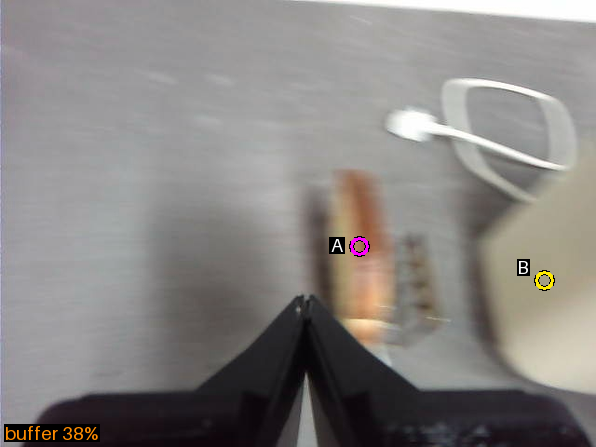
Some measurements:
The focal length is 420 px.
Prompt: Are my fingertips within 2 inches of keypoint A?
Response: nope

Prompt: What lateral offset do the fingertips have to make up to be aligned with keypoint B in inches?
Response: right: 6.8 inches

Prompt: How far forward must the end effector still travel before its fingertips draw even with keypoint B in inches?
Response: 6.7 inches

